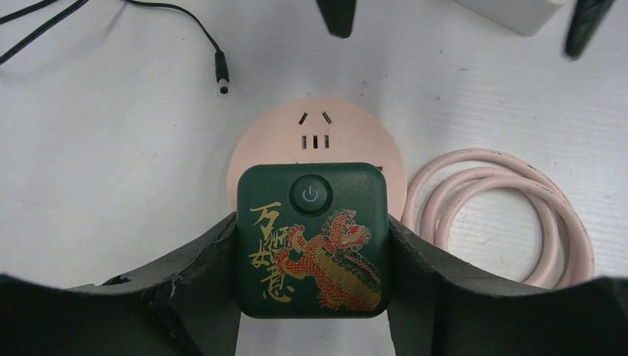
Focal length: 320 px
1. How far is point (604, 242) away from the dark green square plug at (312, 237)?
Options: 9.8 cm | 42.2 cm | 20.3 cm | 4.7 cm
20.3 cm
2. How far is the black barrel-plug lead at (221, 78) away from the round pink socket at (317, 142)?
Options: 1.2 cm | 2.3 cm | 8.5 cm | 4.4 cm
8.5 cm
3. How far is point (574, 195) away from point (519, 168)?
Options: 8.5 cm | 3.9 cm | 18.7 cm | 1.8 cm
3.9 cm
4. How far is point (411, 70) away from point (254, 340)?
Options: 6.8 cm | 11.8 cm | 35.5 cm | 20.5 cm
20.5 cm
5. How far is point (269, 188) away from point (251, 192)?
0.7 cm.
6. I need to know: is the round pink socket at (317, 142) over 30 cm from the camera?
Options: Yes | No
No
